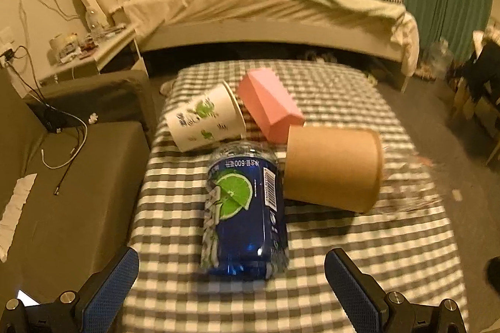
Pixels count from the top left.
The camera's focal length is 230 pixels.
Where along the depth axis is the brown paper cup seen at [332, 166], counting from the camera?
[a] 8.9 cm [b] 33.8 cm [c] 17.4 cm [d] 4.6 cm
c
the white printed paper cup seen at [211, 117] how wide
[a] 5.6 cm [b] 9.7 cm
a
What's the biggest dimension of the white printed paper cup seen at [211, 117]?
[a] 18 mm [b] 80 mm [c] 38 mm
b
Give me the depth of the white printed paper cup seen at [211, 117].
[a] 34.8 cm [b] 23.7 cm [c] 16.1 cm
b
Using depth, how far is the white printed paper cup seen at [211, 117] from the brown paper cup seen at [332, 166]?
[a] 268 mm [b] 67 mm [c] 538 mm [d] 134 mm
d
